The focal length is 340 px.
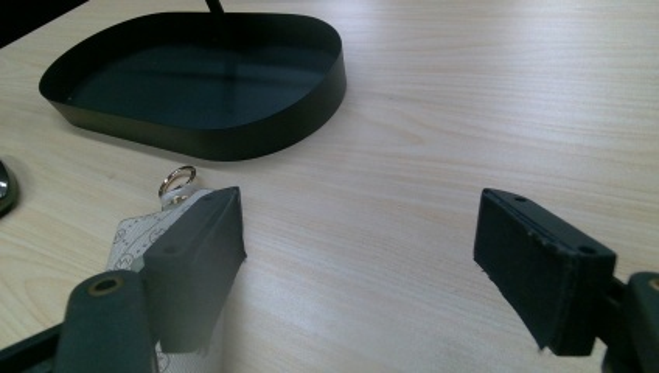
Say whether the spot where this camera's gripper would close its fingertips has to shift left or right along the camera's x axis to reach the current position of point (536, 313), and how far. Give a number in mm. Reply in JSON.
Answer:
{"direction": "right", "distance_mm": 37}

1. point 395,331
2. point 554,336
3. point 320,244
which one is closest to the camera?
point 554,336

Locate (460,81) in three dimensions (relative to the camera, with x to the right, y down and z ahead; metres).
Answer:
(0.097, -0.077, 0.245)

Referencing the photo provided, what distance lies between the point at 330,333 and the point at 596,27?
0.30 m

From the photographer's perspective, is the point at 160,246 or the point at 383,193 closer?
the point at 160,246

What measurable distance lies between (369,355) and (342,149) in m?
0.12

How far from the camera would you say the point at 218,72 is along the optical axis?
0.31 metres

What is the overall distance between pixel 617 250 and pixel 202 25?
1.255 ft

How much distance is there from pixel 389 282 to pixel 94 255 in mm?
174

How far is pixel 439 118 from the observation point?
0.22 meters

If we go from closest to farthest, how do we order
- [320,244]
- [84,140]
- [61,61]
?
[320,244], [84,140], [61,61]

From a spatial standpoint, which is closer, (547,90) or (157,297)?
(157,297)

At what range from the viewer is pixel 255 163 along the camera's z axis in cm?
22.7

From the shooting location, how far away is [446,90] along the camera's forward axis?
0.791ft

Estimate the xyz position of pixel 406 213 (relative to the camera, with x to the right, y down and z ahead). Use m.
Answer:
(0.042, 0.014, 0.182)

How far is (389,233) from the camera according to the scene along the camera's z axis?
6.91 inches

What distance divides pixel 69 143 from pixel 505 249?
1.107 ft

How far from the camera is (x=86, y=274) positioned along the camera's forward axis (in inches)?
7.59

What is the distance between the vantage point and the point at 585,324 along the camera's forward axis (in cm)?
6.7

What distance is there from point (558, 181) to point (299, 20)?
0.24m

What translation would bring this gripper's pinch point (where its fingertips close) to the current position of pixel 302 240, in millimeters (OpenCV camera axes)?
(-23, 20, 70)

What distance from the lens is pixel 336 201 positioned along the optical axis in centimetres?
19.5

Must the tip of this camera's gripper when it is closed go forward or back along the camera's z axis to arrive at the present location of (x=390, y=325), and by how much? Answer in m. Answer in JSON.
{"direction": "forward", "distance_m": 0.035}

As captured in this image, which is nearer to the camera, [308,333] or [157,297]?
[157,297]

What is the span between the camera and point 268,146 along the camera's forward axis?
225 millimetres

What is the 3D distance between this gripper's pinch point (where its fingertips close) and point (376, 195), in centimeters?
8.3

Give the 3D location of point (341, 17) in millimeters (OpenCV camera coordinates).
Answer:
(13, -174, 345)
